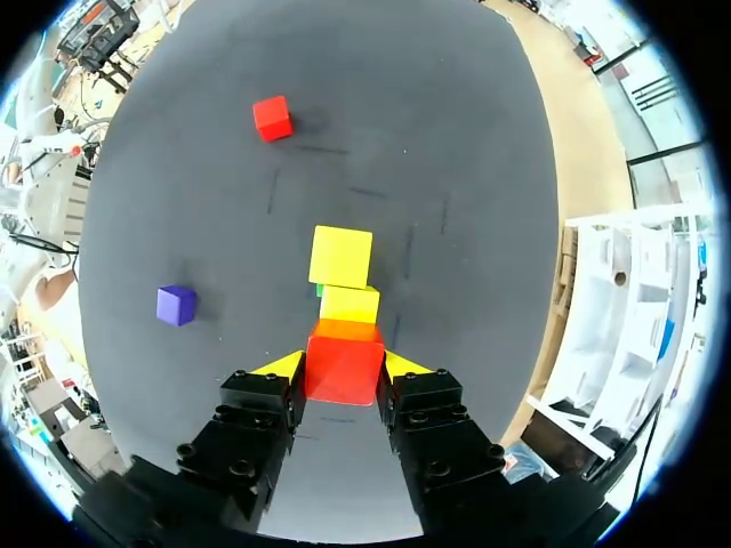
**Question:** Which is the more distant of the yellow cubes seen at (340, 257) and the loose red cube seen at (272, 118)? Answer in a sentence.
**Answer:** As for the yellow cubes seen at (340, 257) and the loose red cube seen at (272, 118), the farther away is the loose red cube.

**Question:** Could you estimate how far the spot at (327, 115) is from the camera? Roughly is fine. Answer in a sentence.
**Answer:** The estimated depth of the spot at (327, 115) from the camera is 8 inches.

**Question:** distance from camera to the spot at (446, 335)? Roughly is fine. Answer in a sentence.
**Answer:** From the lens, the spot at (446, 335) is about 8 inches away.

**Question:** At what distance from the camera does the spot at (419, 279) appear? Roughly is fine. Answer in a sentence.
**Answer:** The spot at (419, 279) lies at roughly 8 inches from the camera.

**Question:** For this image, determine the depth of the purple cube seen at (177, 304). Roughly is fine. Answer in a sentence.
**Answer:** The z-distance from the camera to the purple cube seen at (177, 304) is 7 inches.

